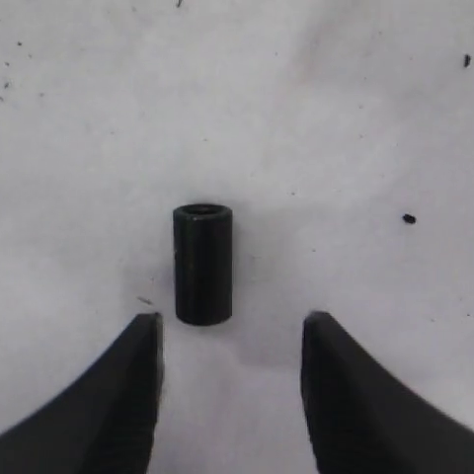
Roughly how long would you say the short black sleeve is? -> about 38 mm
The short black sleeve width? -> about 18 mm
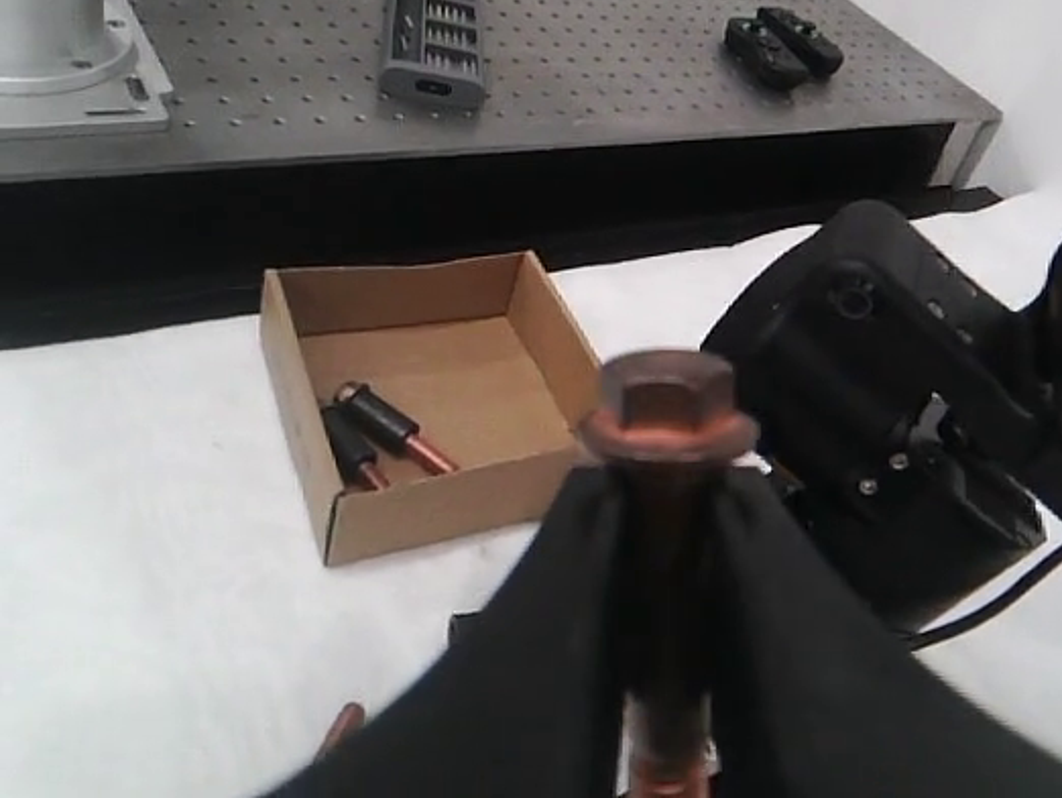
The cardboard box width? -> about 157 mm
